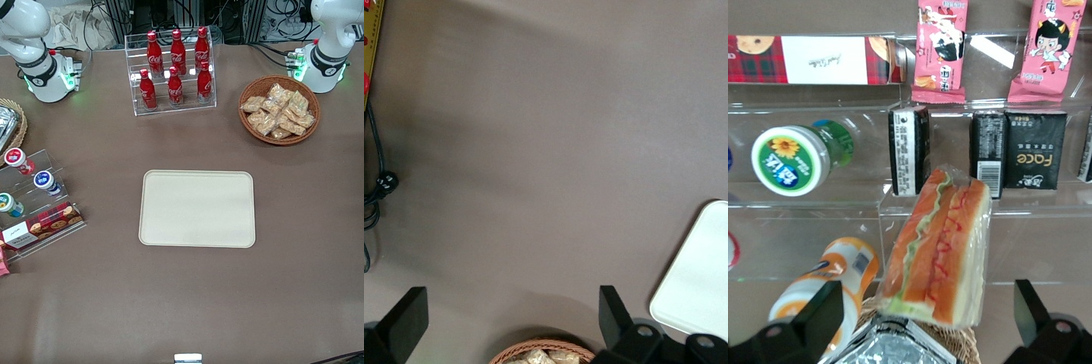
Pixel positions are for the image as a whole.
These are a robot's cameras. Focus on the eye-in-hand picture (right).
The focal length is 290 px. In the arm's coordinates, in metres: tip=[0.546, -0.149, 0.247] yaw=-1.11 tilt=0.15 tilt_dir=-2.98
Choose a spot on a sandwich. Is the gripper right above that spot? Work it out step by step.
Sandwich: pixel (938, 246)
Going straight down, the gripper lands at: (933, 268)
Offset right in the picture ≈ 0.002 m
Offset up in the picture ≈ 0.006 m
Picture right, in the arm's axes = (cos(yaw), sin(yaw)) = (cos(-1.11), sin(-1.11)) = (0.445, -0.896)
Picture up, in the arm's axes = (-sin(yaw), cos(yaw)) = (0.896, 0.445)
Move = offset right × picture right + offset up × picture up = 0.002 × (0.445, -0.896) + 0.006 × (0.896, 0.445) = (0.006, 0.001) m
New position = tip + move = (0.546, -0.149) + (0.006, 0.001) = (0.552, -0.148) m
Distance to move = √(0.006² + 0.001²) = 0.006 m
Lined up (within 0.02 m)? 0.006 < 0.02, so yes
